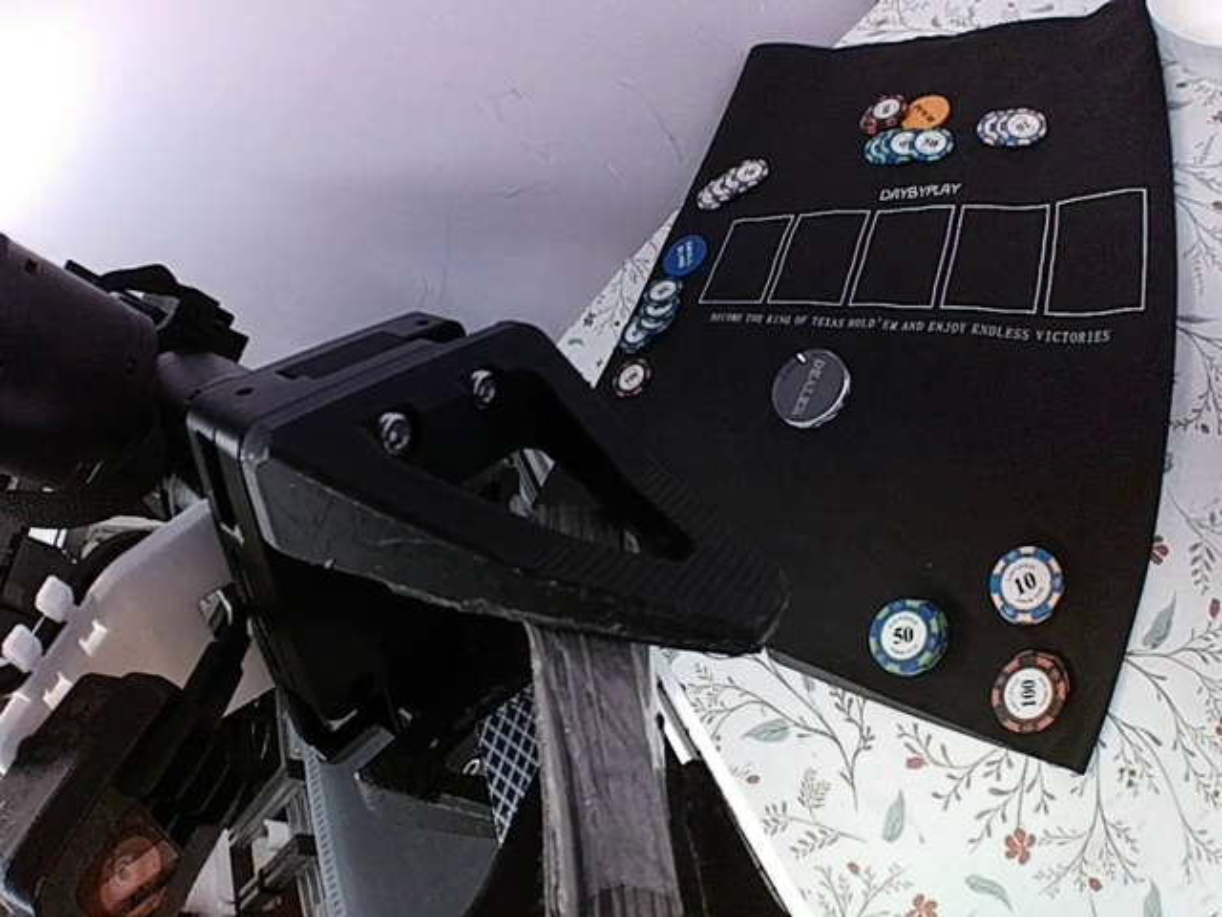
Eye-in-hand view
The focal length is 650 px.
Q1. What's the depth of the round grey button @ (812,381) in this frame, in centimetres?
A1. 45.1 cm

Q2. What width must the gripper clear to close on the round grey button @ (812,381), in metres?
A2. 0.060 m

